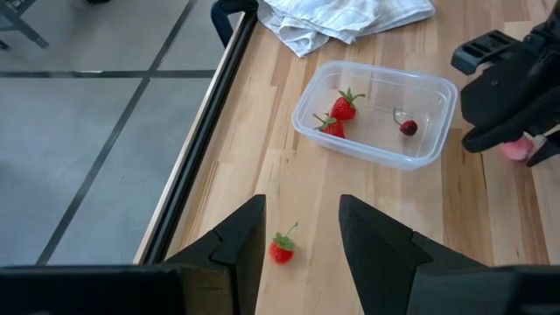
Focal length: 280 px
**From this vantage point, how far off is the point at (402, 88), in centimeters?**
38.6 centimeters

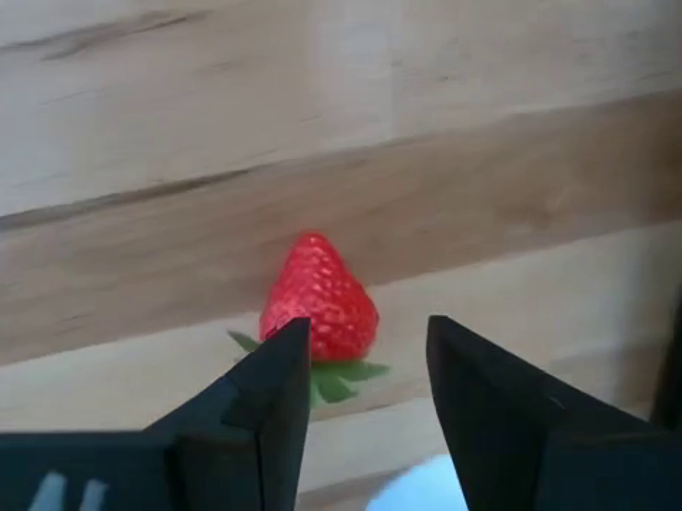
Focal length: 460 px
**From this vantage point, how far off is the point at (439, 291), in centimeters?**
14.9 centimeters

